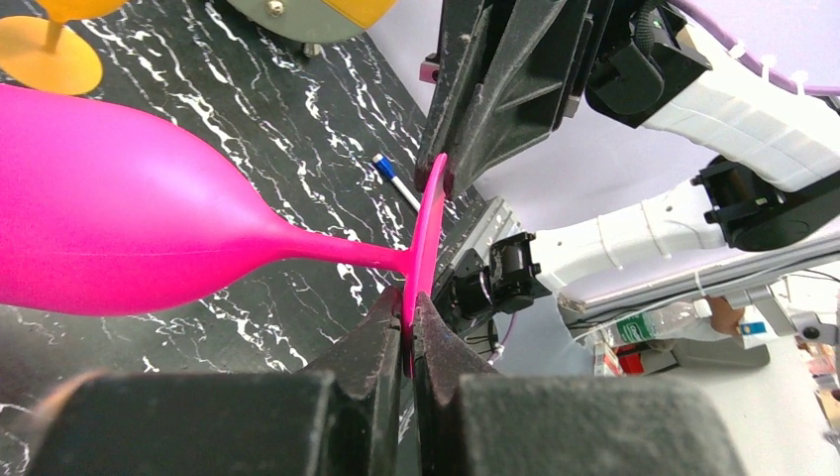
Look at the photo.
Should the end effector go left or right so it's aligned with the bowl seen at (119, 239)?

Left

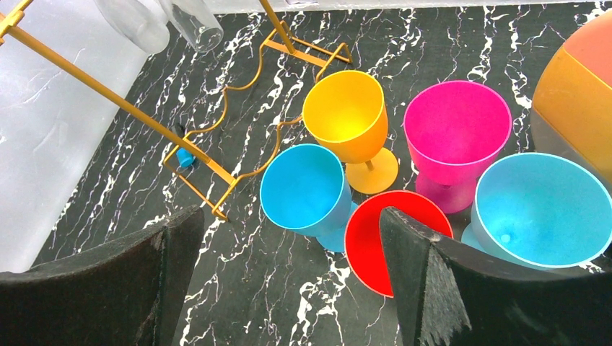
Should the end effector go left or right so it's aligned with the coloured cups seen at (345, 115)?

Right

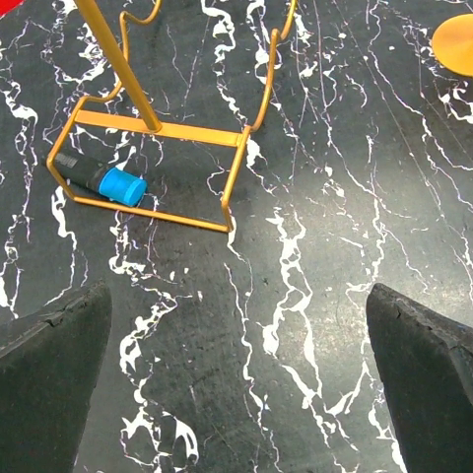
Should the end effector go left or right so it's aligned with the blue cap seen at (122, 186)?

Left

